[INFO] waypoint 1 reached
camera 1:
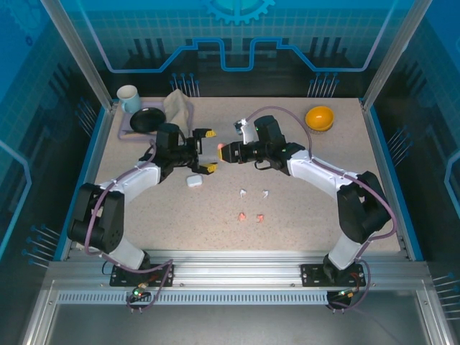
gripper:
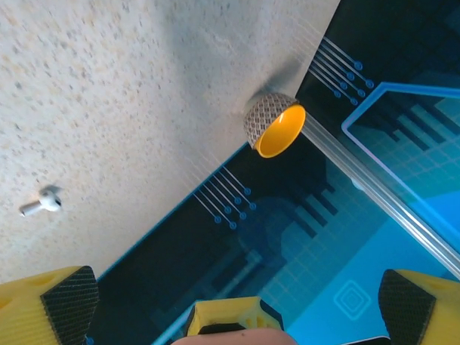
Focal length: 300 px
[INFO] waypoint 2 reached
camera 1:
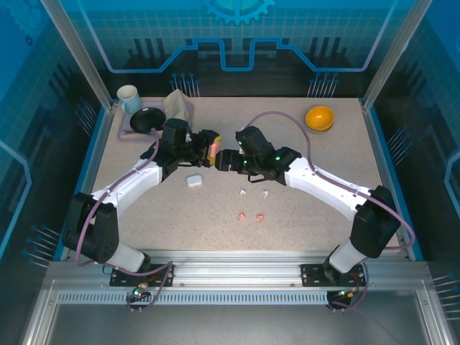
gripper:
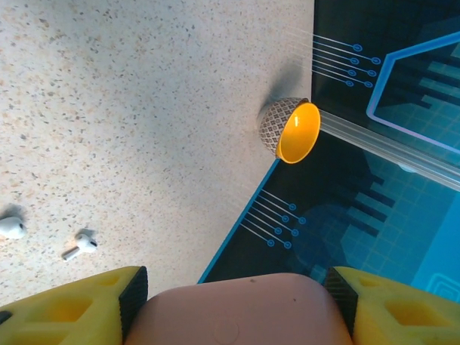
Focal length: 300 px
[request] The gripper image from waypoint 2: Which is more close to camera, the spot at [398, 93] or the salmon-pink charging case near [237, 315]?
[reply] Should be the salmon-pink charging case near [237, 315].
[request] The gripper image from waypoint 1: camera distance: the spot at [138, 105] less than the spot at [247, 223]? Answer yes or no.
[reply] Yes
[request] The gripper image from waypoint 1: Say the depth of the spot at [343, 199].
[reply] The camera is 0.797 meters from the spot at [343, 199].
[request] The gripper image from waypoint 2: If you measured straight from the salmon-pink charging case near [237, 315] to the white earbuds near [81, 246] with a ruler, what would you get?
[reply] My estimate is 0.267 meters.
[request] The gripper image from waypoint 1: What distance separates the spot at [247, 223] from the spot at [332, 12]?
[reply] About 0.512 meters, straight-line.
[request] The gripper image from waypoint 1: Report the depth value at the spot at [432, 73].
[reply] 0.453 meters or so.
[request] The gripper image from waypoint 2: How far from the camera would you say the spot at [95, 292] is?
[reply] About 0.074 meters.
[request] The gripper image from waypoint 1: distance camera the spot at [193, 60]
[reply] The depth is 0.289 meters.
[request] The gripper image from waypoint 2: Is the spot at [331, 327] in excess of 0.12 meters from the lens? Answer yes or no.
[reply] No
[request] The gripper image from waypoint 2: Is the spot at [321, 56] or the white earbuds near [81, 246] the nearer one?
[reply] The white earbuds near [81, 246] is the nearer one.
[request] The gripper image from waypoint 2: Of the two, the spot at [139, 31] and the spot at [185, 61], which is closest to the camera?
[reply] The spot at [139, 31] sits closer.
